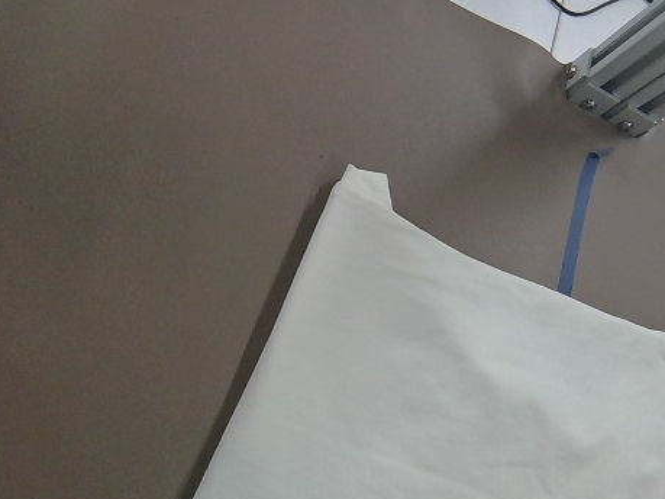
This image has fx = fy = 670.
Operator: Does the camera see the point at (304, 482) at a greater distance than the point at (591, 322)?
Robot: no
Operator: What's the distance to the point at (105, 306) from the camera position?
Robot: 12.7in
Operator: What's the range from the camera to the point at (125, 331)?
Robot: 12.7in
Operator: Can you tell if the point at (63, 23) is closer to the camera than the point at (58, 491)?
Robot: no
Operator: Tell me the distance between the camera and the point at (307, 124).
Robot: 15.3in
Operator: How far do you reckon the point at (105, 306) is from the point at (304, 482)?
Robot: 5.0in
